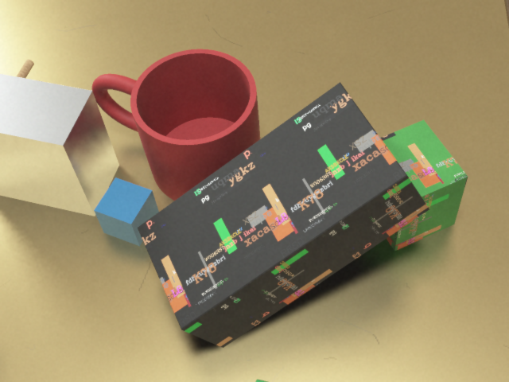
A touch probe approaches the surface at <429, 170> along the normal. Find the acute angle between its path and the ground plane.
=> about 90°
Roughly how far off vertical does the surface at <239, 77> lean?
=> about 0°
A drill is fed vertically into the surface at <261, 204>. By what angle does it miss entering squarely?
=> about 23°
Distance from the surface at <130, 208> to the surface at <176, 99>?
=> about 3 inches
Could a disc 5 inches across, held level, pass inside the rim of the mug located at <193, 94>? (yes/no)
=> no
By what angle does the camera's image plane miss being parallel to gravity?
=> about 55°
